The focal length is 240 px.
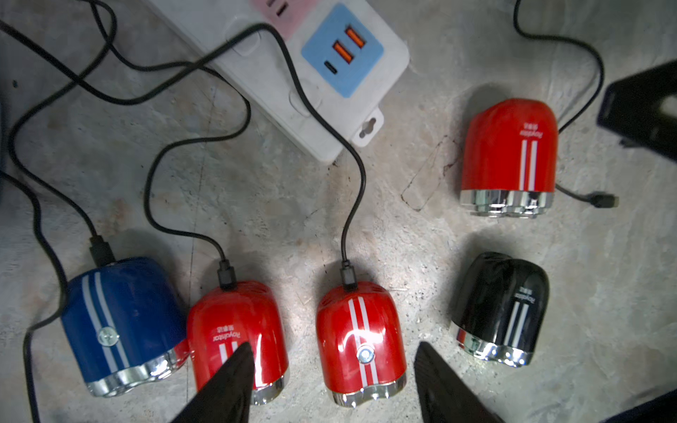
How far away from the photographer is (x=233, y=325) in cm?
13.4

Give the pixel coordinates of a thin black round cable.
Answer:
(361, 183)

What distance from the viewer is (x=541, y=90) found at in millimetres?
180

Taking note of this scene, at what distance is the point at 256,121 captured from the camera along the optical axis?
0.512 ft

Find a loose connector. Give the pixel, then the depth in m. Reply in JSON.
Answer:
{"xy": [604, 201], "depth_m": 0.189}

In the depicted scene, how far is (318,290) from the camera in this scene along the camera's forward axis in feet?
0.56

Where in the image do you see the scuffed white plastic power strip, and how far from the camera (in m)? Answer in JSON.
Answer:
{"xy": [278, 87], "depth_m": 0.129}

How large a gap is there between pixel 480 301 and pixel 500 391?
3.93 inches

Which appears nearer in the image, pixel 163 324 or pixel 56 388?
pixel 163 324

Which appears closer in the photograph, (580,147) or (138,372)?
(138,372)

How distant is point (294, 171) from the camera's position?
0.531ft

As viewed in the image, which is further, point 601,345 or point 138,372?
point 601,345

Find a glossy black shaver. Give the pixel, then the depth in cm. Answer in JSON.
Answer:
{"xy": [502, 303], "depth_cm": 15.6}

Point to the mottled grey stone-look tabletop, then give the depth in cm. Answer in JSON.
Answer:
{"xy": [402, 234], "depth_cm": 17.6}

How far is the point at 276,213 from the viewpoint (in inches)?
6.40

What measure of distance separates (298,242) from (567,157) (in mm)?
215

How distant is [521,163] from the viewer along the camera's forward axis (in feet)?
0.48

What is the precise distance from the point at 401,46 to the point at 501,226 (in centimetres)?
14.2

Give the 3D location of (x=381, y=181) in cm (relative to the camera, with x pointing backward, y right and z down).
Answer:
(-17.0, 3.1, -2.0)

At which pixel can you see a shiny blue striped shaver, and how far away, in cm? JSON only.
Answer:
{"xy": [124, 322], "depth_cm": 12.7}

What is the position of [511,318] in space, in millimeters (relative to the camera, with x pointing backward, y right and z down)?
(-156, 113, 65)

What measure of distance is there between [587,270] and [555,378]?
0.09 meters

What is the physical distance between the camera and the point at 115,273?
13.0 centimetres
